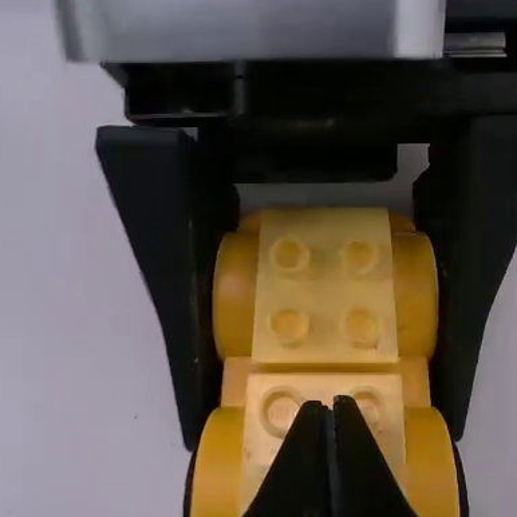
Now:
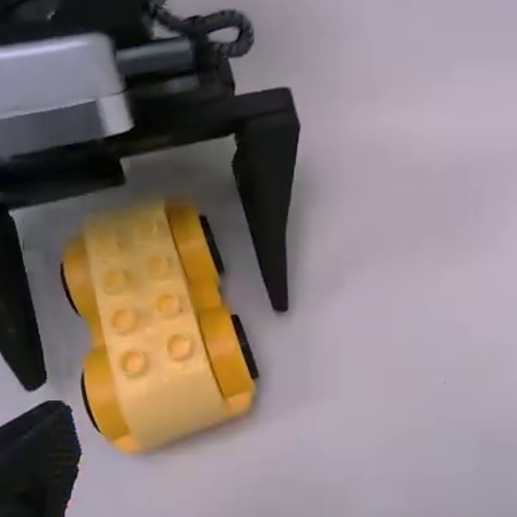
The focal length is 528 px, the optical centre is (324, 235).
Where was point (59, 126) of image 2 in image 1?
moved
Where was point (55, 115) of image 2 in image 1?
moved
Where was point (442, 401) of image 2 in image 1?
out of view
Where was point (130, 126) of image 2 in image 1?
moved
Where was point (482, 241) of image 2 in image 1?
out of view
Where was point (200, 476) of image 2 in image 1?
out of view
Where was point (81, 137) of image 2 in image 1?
moved
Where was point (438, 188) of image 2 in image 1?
out of view
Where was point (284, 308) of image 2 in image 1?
moved
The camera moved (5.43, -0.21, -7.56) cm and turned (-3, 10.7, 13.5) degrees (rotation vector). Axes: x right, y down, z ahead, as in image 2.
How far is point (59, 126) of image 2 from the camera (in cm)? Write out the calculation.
Same point in image 1: it moved, so can't triangulate
Depth by eye: about 12.9 cm
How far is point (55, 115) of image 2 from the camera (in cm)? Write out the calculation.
Same point in image 1: it moved, so can't triangulate
Depth by eye: about 12.7 cm
